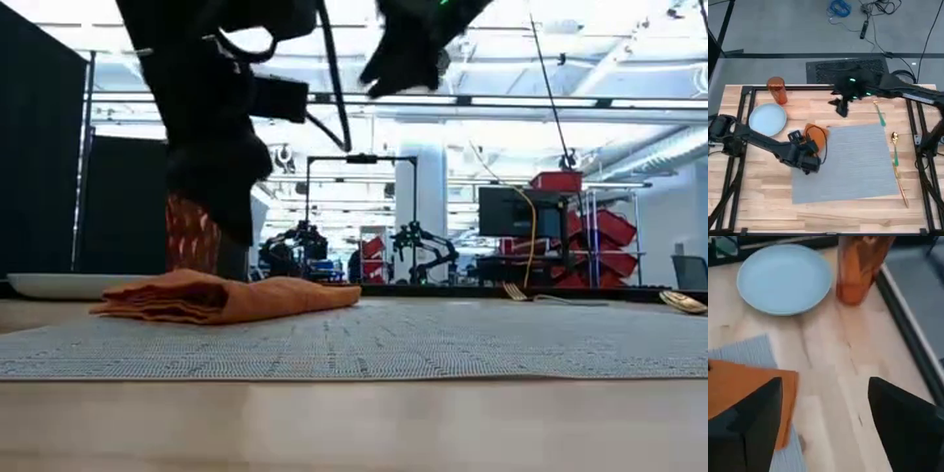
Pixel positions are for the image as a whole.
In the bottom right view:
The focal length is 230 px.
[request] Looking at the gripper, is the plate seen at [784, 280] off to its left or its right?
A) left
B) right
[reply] A)
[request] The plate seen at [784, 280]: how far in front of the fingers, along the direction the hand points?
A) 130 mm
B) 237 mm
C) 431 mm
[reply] C)
